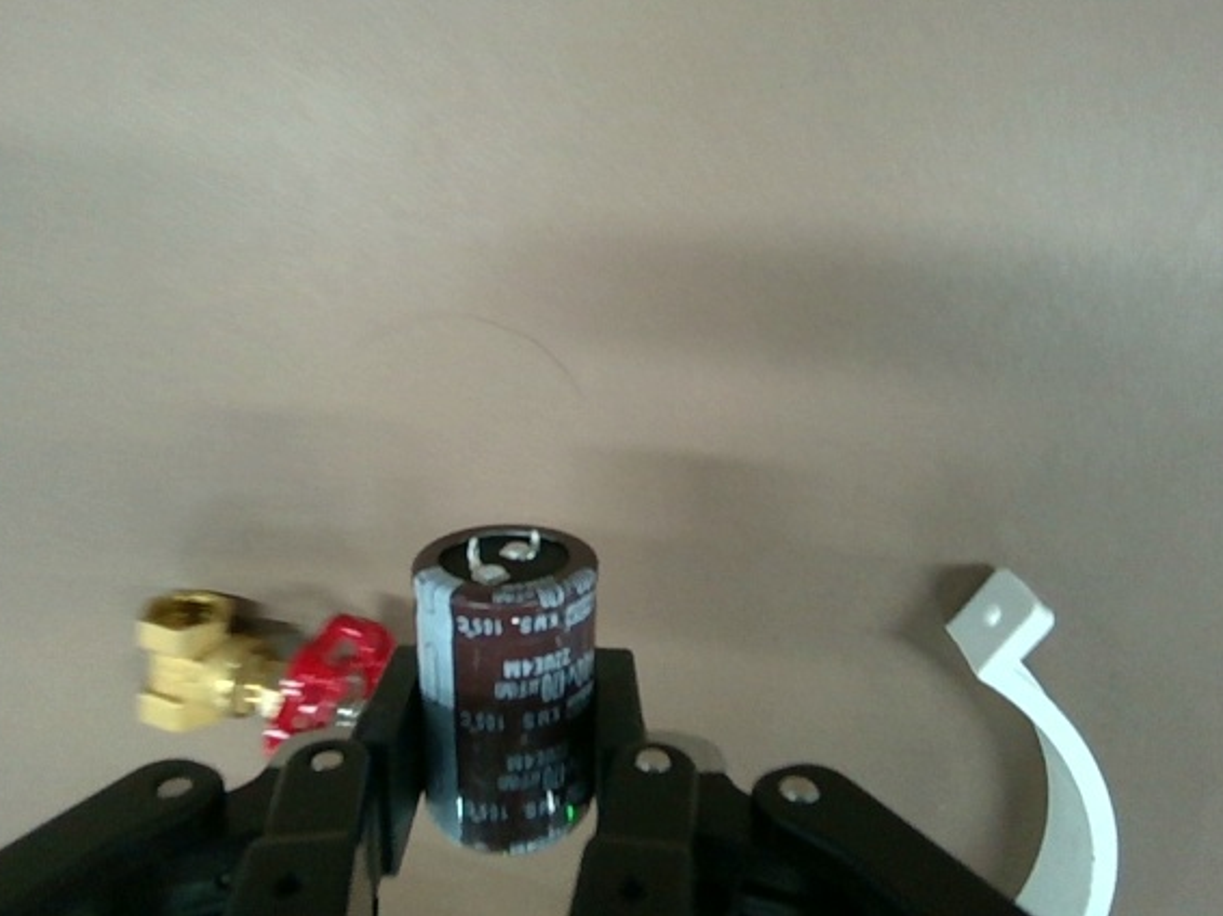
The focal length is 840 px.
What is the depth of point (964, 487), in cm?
23.8
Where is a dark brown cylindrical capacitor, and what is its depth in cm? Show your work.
Position in the image: (506, 692)
Edge pixels: (505, 526), (505, 852)
Apparent size = 852 - 526 = 326 px
Real size ≈ 5.3 cm
Depth = focal length × real size / apparent size = 840 × 5.3 / 326 = 13.7 cm
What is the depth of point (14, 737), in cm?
27.3
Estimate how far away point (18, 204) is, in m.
0.235
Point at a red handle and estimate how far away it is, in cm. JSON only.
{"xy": [331, 675], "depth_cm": 21.9}
